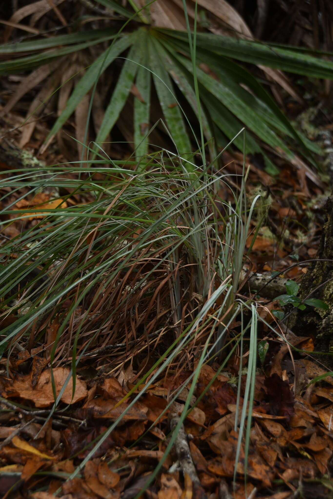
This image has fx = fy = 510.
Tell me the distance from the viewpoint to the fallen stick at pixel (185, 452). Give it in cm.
85.6 cm
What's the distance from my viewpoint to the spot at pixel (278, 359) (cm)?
106.6 cm
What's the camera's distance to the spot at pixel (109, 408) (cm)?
90.8 cm
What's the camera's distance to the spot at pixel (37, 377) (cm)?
97.8 cm
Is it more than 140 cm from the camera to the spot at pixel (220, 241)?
no
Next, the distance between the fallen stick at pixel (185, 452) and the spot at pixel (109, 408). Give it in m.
0.154 m
